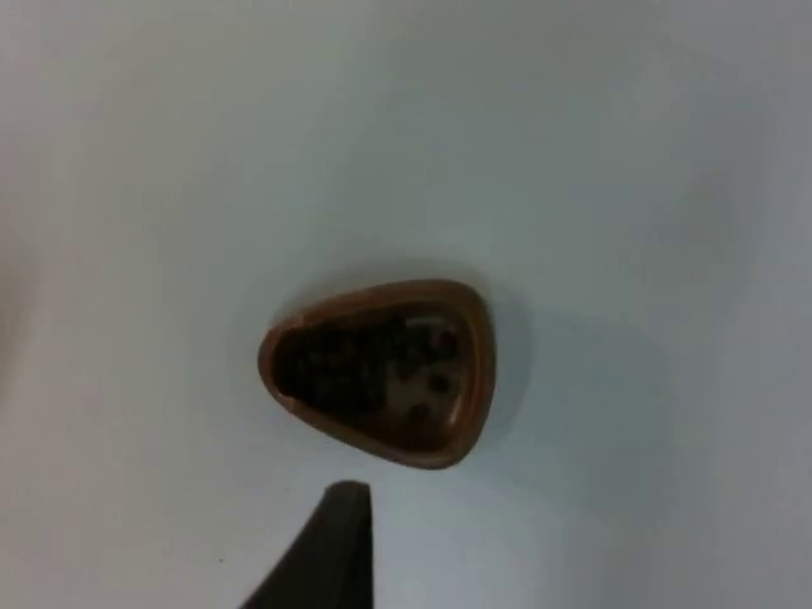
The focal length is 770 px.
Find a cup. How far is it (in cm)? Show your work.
Position in the image: (382, 371)
Opposite edges: (259, 374), (495, 374)
Span in pixels = 495 - 259 = 236 px
Real span ≈ 9.3 cm
Depth = focal length * real span / span in pixels = 770 * 9.3 / 236 = 30.3 cm
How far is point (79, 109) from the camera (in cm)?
33.4
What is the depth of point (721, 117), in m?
0.321
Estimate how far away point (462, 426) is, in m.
0.299
